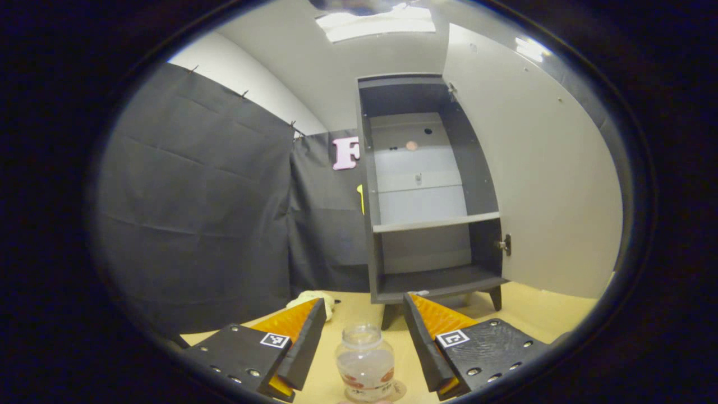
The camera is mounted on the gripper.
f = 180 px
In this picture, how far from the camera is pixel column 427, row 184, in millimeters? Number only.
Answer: 686
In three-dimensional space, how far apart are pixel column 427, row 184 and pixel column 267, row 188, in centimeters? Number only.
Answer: 90.6
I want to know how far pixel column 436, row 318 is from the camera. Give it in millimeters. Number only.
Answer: 92
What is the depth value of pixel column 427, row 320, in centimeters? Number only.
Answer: 9.3
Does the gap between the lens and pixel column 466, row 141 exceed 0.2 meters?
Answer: Yes
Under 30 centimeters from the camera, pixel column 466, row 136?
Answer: No
